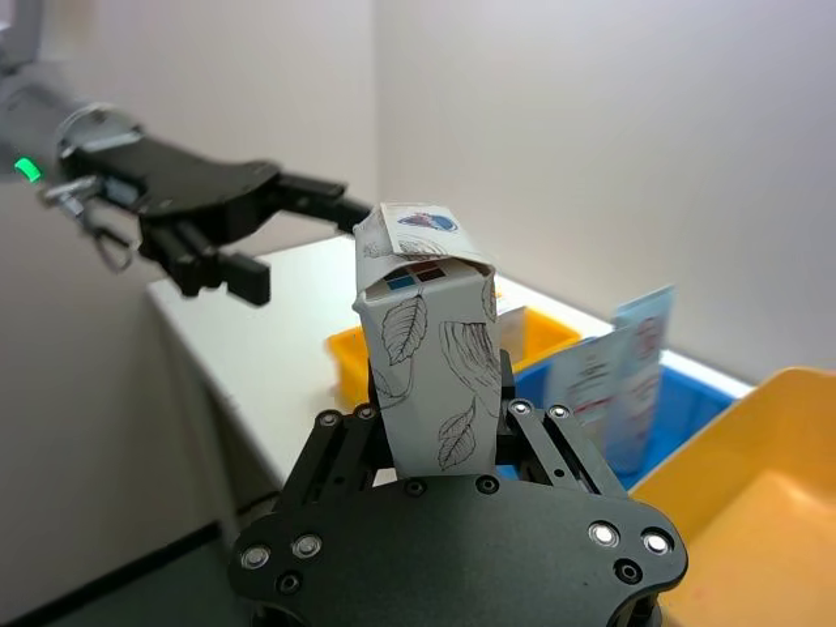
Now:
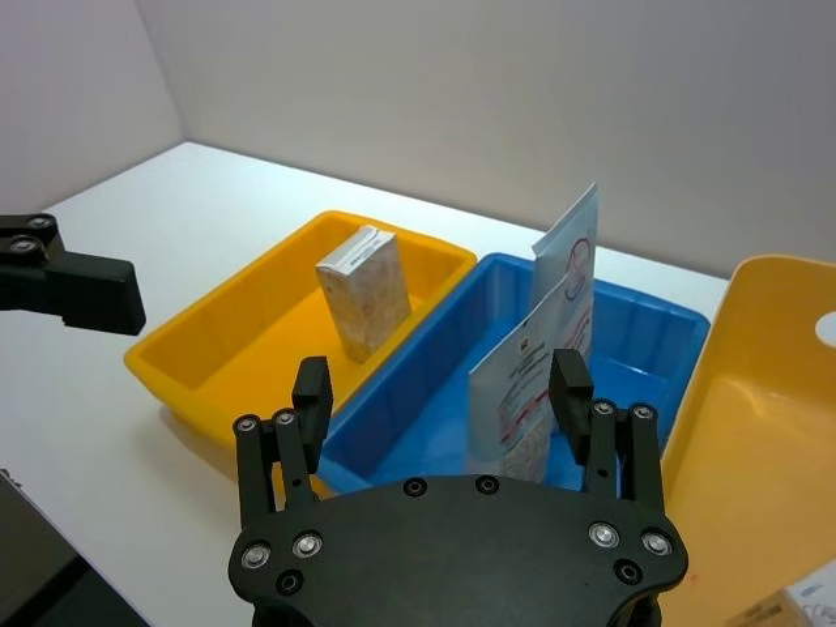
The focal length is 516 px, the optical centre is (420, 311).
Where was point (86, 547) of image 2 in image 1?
[271, 454]
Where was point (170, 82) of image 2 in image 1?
[383, 181]
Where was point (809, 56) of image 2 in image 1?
out of view
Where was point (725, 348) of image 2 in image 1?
[773, 444]
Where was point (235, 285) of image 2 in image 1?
hidden
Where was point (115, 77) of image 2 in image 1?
[349, 172]
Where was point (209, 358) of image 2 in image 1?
hidden
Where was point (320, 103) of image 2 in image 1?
[490, 213]
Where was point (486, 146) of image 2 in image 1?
[611, 265]
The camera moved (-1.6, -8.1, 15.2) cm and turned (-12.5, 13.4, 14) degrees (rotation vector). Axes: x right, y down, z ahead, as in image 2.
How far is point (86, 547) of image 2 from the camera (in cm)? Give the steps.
In image 1: (271, 454)
Lens distortion: small
With the camera's turn undone = (271, 454) rotated by (12.5, -13.4, -14) degrees = (168, 394)
Parallax in y = 394 − 547 = -153 px
Pixels from centre = 394 − 311 = 83 px
Depth = (focal length × move down − pixels from centre × move ahead) / parallax = (516 × (-8.1) − 83 × 15.2) / (-153) = (-4179.6 − 1261.6) / (-153) = -5441.2 / (-153) = 35.6 cm
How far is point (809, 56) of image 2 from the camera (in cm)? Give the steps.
In image 1: out of view, so can't triangulate
Depth by eye ≈ 36.4 cm
